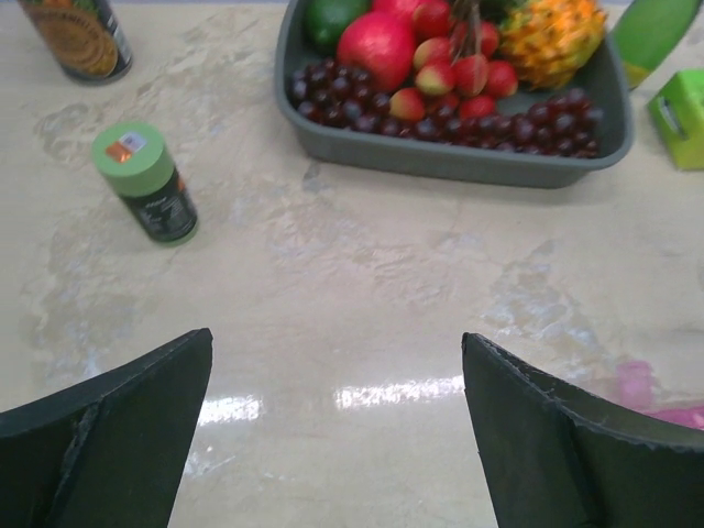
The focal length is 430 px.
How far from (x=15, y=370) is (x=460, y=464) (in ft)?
1.162

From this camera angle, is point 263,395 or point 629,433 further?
point 263,395

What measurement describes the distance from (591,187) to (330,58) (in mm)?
308

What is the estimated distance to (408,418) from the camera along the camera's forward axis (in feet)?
1.122

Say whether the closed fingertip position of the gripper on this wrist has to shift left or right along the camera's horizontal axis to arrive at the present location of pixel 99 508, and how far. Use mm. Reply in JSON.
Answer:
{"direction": "left", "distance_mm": 43}

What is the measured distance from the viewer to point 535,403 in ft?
0.282

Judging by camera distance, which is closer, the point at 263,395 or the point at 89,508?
the point at 89,508

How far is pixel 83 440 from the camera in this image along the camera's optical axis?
0.256 ft

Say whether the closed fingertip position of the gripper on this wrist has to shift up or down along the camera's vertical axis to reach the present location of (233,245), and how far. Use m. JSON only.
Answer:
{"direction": "up", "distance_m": 0.044}

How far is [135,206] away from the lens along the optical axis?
0.324m

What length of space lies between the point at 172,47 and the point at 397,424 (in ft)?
1.558

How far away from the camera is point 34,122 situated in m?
0.430

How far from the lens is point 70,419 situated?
0.247ft

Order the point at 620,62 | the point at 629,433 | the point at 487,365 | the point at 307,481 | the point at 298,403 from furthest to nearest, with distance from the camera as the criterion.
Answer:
the point at 620,62 > the point at 298,403 > the point at 307,481 > the point at 487,365 > the point at 629,433

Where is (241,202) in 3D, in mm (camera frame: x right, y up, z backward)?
(-113, 62, -411)

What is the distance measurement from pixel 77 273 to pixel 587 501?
0.412m

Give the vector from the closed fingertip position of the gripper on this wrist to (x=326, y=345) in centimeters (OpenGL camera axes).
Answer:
(-1.9, -4.1, -21.2)

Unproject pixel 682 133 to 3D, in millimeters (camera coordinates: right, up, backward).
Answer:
(353, 146, -462)

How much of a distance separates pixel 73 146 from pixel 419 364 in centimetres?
39.6

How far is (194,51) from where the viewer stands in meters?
0.490

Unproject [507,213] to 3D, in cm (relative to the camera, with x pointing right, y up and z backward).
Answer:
(15.0, 5.4, -43.1)

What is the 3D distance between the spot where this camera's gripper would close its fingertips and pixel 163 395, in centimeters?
5.8

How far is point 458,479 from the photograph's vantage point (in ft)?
1.070

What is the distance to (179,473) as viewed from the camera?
12.0 centimetres

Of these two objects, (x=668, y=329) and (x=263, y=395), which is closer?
(x=263, y=395)

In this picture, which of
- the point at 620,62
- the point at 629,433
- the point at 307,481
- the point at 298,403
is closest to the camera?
the point at 629,433

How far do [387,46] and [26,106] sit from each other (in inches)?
14.74
